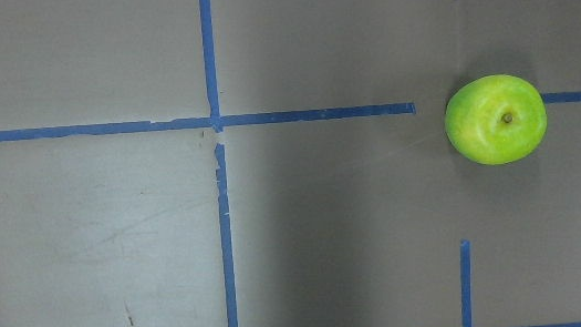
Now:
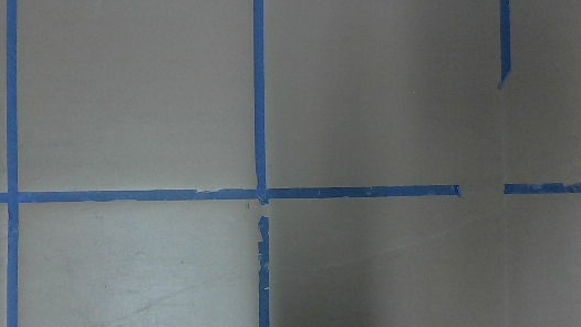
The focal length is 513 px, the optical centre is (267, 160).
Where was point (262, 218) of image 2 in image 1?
[218, 146]
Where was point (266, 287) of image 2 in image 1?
[226, 212]
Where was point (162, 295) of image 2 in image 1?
[125, 225]
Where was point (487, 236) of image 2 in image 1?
[442, 151]
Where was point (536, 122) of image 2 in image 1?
[493, 33]
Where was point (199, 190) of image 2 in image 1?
[153, 121]
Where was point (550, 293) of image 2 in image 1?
[504, 203]
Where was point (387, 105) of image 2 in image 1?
[340, 23]
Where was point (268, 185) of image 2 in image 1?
[221, 113]
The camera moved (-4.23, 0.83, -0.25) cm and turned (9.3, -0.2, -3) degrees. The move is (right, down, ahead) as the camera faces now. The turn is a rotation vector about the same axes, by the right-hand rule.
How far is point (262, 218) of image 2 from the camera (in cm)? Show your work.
Same point in image 1: (218, 146)
Lens distortion: small
With the camera's turn undone = (218, 146) rotated by (-9.3, 0.2, 3) degrees = (218, 227)
Disparity in x = 218 - 262 = -44 px
Pixels from centre = 218 - 267 = -49 px
Depth = (focal length * move right - pixels from centre * move ahead) / disparity = (513 * (-4.23) - (-49) * (-0.25)) / (-44) = (-2169.99 - 12.25) / (-44) = -2182.24 / (-44) = 49.6 cm
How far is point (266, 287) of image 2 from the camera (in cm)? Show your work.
Same point in image 1: (226, 212)
Lens distortion: small
With the camera's turn undone = (226, 212) rotated by (-9.3, 0.2, 3) degrees = (222, 296)
Disparity in x = 222 - 266 = -44 px
Pixels from centre = 222 - 267 = -45 px
Depth = (focal length * move right - pixels from centre * move ahead) / disparity = (513 * (-4.23) - (-45) * (-0.25)) / (-44) = (-2169.99 - 11.25) / (-44) = -2181.24 / (-44) = 49.6 cm
